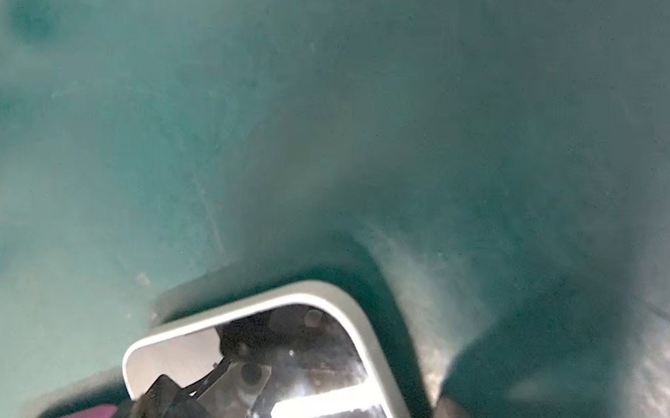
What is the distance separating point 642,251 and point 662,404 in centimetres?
2.6

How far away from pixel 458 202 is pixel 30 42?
0.12 meters

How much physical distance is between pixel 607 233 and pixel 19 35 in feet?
0.47

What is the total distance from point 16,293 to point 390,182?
13.0 cm

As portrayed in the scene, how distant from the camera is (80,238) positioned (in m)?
0.12

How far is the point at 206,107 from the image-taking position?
0.330 feet

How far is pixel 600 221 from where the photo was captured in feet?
0.27

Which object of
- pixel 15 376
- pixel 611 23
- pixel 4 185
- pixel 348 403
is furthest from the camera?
pixel 15 376

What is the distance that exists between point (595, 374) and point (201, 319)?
82mm

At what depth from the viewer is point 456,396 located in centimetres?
10.0

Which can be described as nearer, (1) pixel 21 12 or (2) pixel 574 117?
(2) pixel 574 117

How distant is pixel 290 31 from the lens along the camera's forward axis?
0.09 metres

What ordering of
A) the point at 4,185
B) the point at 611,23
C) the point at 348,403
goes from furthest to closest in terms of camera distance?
the point at 4,185, the point at 348,403, the point at 611,23

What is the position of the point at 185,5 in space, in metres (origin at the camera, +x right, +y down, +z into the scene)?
(-0.033, -0.043, 0.096)

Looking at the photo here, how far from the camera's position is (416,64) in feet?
0.28

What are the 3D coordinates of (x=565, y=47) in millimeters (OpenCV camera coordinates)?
(37, -25, 76)

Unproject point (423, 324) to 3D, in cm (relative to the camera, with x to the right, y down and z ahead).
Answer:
(1.8, 2.2, 9.8)

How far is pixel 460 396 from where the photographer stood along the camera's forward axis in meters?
0.10

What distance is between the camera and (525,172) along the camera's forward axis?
8.4cm

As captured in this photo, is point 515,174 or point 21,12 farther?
point 21,12

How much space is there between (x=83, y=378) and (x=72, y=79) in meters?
0.09

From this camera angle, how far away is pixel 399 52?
3.33 inches

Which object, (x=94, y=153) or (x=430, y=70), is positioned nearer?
(x=430, y=70)
